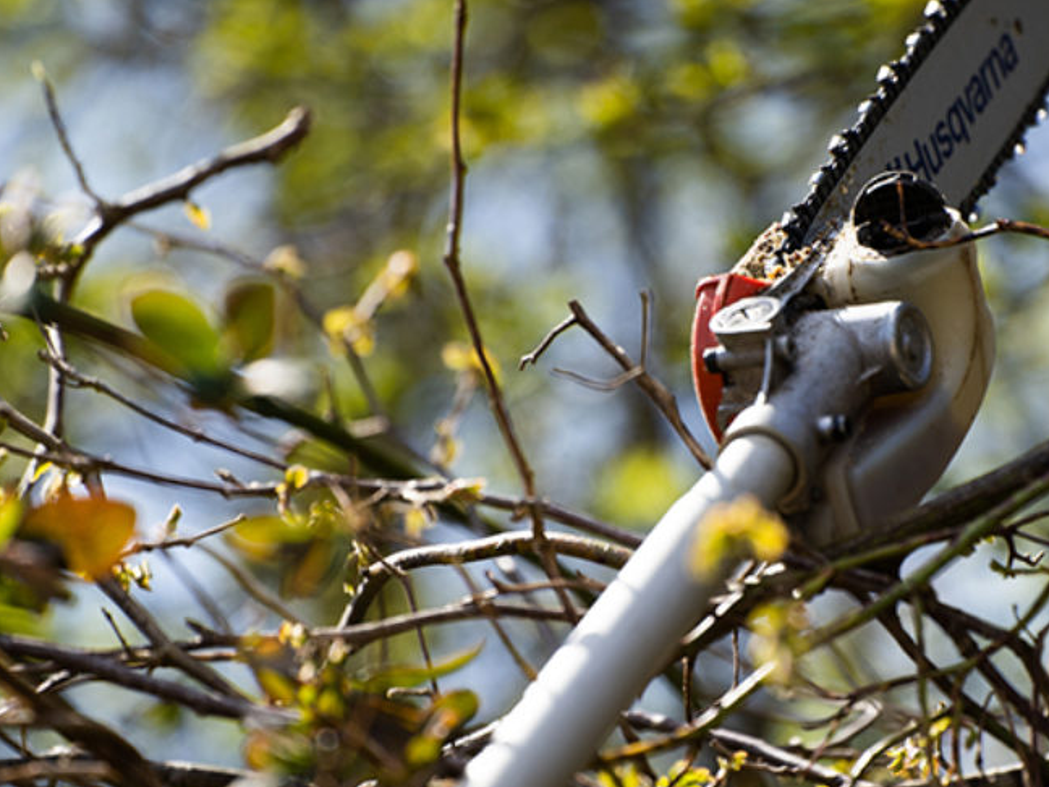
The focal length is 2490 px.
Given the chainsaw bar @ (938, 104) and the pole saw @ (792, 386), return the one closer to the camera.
pole saw
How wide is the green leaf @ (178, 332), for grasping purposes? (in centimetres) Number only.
2.9
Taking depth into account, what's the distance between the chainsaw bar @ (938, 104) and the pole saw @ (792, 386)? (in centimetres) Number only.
31.3
